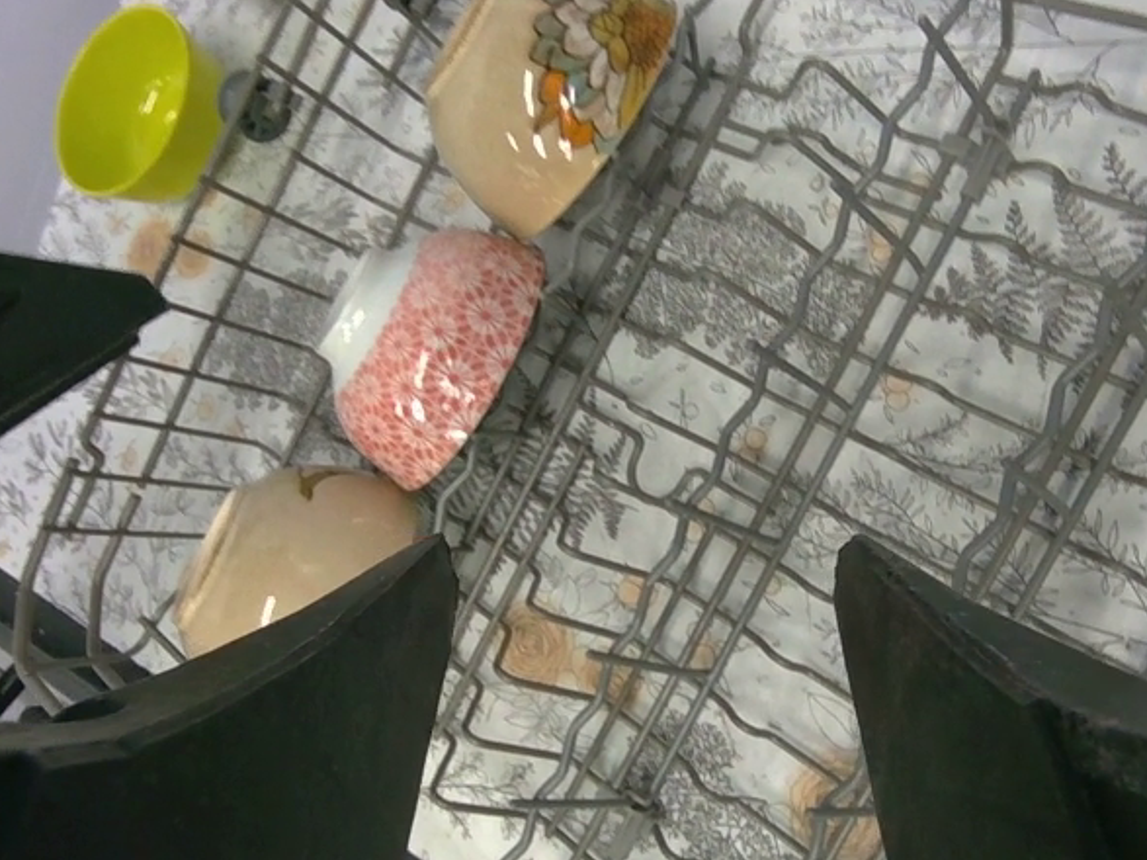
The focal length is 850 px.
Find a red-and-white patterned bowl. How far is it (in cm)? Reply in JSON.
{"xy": [440, 296], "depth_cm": 30.8}
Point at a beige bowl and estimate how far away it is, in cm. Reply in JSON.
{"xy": [561, 42], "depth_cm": 29.2}
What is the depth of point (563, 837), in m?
0.350
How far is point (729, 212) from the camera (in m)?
0.360
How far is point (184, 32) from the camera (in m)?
0.454
